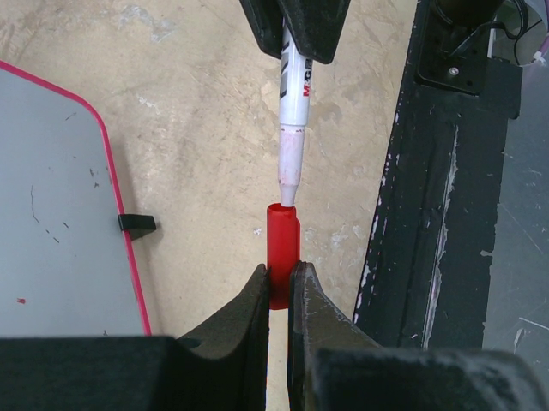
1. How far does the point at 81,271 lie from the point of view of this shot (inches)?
9.8 inches, roughly.
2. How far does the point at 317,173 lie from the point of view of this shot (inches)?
13.3 inches, roughly.
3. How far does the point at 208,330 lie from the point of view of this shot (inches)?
3.2 inches, roughly.
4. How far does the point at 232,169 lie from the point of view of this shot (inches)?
13.3 inches, roughly.
